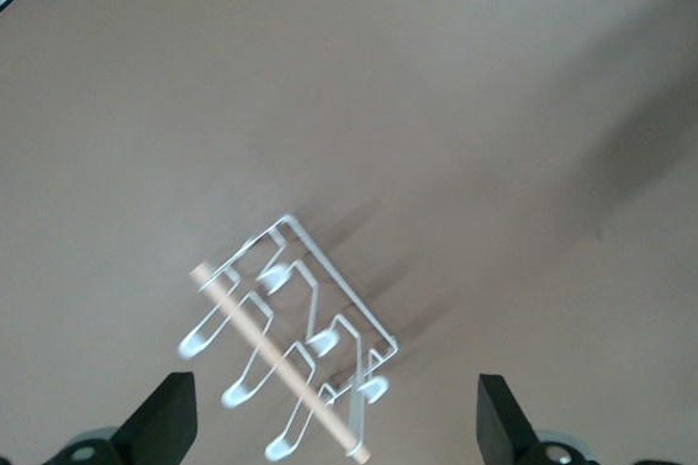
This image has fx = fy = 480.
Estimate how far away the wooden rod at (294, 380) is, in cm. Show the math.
True size ≈ 25.0 cm
Endpoints: (196, 267), (365, 462)
Size in pixels = √((365 - 196)² + (462 - 267)²) = 258 px
Depth = focal length × true size / size in pixels = 480 × 25.0 / 258 = 46.5 cm
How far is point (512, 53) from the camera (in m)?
0.584
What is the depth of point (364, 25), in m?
0.579
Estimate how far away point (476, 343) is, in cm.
63.3
